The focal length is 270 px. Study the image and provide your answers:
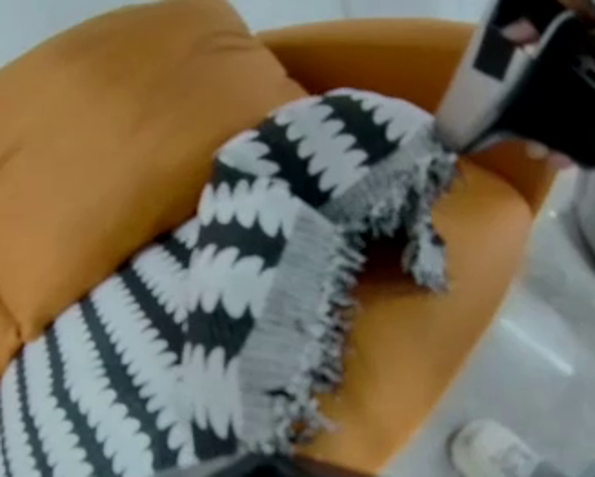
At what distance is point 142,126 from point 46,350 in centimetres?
29.2

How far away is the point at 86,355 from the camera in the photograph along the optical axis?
0.218 m

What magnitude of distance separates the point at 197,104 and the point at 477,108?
0.950ft

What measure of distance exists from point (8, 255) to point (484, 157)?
604mm

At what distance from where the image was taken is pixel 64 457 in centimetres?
14.5

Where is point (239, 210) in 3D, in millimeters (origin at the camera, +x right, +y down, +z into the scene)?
(-40, -20, 193)

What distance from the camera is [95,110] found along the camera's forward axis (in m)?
0.284

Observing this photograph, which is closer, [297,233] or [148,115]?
[297,233]

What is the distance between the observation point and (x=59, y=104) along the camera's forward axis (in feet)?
0.881

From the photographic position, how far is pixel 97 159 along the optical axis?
0.905 ft

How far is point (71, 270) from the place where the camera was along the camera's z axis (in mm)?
256

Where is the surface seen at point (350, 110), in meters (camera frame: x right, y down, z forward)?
(0.043, -0.103, 0.225)

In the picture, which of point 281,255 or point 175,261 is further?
point 175,261

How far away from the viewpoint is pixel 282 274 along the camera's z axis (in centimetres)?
17.0

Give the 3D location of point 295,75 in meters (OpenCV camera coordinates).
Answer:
(0.002, -0.292, 0.489)

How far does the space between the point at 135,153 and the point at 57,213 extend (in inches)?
4.44

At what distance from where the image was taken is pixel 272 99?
14.56 inches

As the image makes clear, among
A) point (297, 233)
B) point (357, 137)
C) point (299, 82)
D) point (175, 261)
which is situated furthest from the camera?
point (299, 82)

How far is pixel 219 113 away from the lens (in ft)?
1.088

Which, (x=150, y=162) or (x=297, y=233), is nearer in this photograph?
(x=297, y=233)

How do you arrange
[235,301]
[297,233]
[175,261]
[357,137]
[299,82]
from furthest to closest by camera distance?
[299,82], [175,261], [357,137], [297,233], [235,301]

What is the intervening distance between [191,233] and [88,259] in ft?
0.414

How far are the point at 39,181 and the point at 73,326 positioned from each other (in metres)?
0.178
